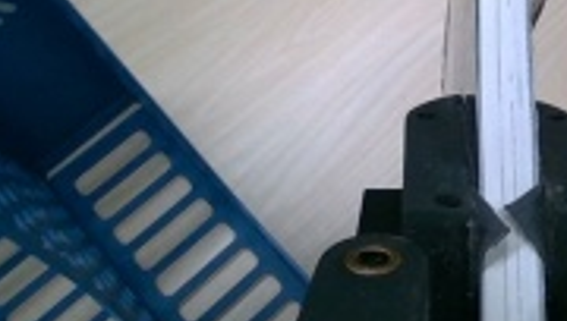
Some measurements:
The depth of the spot at column 294, row 36 is 52.2 centimeters.
In camera coordinates, the spot at column 228, row 140 has a depth of 50.2 centimeters.
Between the spot at column 549, row 184 and the spot at column 373, row 184, the one more in the foreground is the spot at column 549, row 184.
Along the camera's viewing axis, the spot at column 546, row 278 is 7.6 centimeters out.
Along the camera's viewing axis, the spot at column 121, row 287 is 43.9 centimeters out.
